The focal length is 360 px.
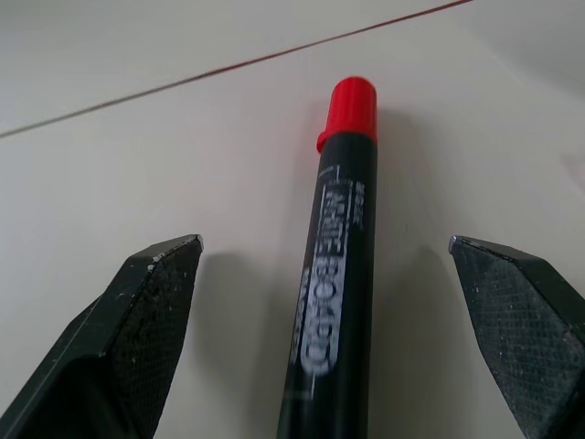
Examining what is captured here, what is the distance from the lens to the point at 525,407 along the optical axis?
67mm

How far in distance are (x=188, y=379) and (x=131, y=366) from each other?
0.102 feet

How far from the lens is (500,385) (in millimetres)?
75

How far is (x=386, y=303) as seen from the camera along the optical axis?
0.101 metres

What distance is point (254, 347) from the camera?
0.307ft

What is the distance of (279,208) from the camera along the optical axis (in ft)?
0.385

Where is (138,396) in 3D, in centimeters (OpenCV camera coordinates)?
(-2.7, 3.1, 6.3)

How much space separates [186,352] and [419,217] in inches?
3.15

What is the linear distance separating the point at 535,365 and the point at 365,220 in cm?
4.7

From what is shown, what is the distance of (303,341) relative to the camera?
7.8cm

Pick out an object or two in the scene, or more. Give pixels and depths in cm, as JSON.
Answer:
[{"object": "marker", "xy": [339, 275], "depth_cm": 8.5}]

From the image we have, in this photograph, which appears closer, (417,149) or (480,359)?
(480,359)

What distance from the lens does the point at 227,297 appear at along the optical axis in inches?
3.96

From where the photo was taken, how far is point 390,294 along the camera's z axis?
0.337 feet

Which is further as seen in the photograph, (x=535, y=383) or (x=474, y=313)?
(x=474, y=313)

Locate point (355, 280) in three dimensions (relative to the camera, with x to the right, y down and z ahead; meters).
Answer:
(0.014, 0.014, 0.085)

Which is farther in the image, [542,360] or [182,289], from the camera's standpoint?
[182,289]
